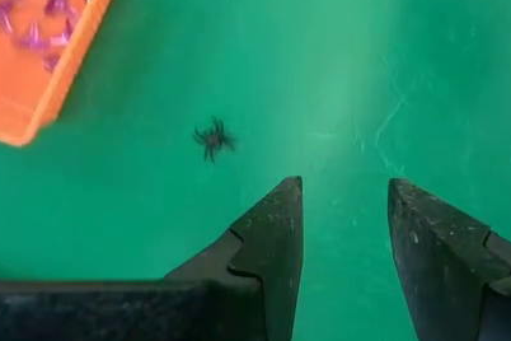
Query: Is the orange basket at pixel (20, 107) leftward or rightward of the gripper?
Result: left
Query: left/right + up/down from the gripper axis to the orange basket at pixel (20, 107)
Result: left 21.6 cm, down 3.2 cm
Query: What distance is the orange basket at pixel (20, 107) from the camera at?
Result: roughly 29.0 cm
